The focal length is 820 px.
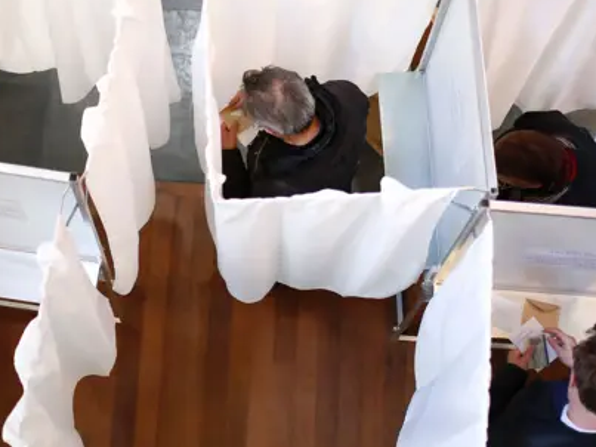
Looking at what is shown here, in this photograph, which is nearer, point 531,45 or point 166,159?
point 531,45

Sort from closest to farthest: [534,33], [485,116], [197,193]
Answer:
[485,116]
[534,33]
[197,193]

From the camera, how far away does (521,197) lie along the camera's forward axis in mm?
2021

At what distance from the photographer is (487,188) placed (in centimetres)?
172

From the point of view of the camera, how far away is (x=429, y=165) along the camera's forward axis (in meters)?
2.26

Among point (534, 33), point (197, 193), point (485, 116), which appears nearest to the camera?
point (485, 116)

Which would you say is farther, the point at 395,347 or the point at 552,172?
the point at 395,347

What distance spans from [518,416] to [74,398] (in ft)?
4.13

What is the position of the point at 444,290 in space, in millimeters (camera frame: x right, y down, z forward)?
(327, 150, 1841)

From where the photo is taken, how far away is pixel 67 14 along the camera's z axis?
2.15 meters

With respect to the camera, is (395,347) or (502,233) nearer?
(502,233)

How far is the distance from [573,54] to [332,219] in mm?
975

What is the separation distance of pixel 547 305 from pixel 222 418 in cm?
98

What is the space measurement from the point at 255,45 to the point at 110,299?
91cm

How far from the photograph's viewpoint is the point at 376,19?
6.90 ft

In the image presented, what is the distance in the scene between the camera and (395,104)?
91.2 inches

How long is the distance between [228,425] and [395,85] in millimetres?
1101

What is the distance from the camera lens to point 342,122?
6.56ft

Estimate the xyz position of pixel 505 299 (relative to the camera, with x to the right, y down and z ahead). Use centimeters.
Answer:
(54, 20, 215)

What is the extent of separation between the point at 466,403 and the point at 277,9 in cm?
105

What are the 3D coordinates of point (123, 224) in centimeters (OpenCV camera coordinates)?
(-42, 0, 194)

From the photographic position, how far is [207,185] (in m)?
1.91

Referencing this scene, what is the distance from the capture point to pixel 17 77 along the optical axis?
2716mm
